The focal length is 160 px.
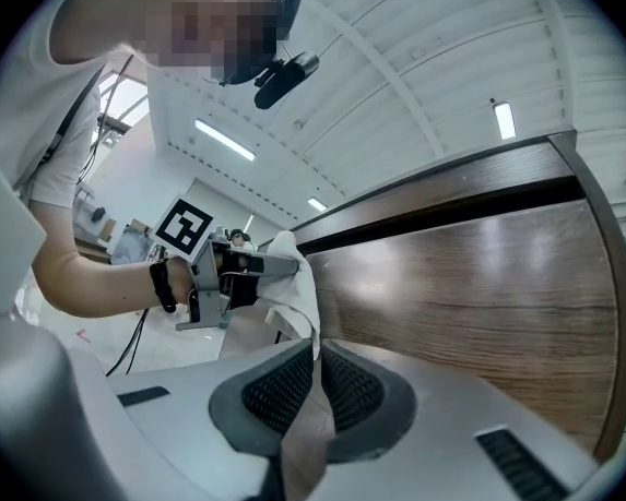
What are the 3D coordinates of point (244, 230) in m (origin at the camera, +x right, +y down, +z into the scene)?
(-1.903, -0.551, 4.386)

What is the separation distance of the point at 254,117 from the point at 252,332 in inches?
122.21

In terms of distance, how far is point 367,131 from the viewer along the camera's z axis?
78.85 inches

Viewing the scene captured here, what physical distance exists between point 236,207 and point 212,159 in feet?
4.585

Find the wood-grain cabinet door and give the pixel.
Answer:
(479,294)

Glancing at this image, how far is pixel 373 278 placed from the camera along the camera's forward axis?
7.03 inches

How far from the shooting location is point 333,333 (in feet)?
0.617

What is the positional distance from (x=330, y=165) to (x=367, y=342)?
312.0 centimetres

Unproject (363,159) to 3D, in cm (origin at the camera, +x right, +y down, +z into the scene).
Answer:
(81.8, -150.4, 247.5)

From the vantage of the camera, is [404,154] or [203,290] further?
[404,154]

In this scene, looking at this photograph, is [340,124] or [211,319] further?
[340,124]

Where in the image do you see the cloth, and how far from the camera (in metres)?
(293, 281), 0.241 metres

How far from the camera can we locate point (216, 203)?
4.003 m

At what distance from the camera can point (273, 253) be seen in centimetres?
25.8

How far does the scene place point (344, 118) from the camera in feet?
6.312

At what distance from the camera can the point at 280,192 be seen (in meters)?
3.973

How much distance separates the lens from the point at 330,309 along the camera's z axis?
211 mm

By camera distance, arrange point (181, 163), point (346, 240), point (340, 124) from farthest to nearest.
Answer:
point (181, 163), point (340, 124), point (346, 240)

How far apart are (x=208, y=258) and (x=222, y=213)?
4644 millimetres
